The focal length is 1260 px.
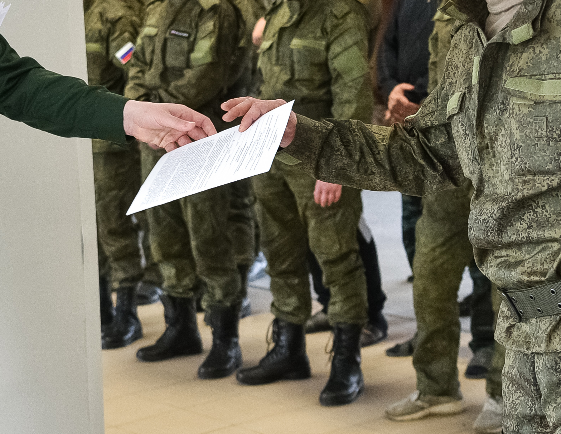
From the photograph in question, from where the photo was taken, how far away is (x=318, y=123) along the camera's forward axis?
7.83ft

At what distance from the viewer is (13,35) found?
3217 mm

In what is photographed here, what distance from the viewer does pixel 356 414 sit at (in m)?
4.58

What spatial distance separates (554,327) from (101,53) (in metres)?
4.10

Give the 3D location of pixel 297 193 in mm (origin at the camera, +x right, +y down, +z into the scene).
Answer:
(62, -88, 4727)

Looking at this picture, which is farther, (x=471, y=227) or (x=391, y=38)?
(x=391, y=38)

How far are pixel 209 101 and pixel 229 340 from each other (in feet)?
3.22

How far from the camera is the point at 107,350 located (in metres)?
5.54

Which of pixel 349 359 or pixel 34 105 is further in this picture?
pixel 349 359

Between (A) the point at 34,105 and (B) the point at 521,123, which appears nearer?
(B) the point at 521,123

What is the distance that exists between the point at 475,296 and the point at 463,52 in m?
2.83

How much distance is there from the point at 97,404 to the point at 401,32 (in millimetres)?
2657

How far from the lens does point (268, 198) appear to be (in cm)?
484

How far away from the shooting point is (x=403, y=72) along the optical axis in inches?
220

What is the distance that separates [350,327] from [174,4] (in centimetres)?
154

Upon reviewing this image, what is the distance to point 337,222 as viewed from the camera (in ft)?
15.3

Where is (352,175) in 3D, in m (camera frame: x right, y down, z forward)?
(0.13, -0.08, 2.38)

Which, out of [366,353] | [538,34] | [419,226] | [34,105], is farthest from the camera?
[366,353]

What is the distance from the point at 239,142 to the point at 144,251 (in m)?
4.25

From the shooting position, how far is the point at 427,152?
2.39 metres

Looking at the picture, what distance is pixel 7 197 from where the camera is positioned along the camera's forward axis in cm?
325

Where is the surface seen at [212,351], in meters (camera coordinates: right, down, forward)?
(-0.28, 0.55, 5.14)

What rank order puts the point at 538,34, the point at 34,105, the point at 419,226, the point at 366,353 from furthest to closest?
the point at 366,353 → the point at 419,226 → the point at 34,105 → the point at 538,34
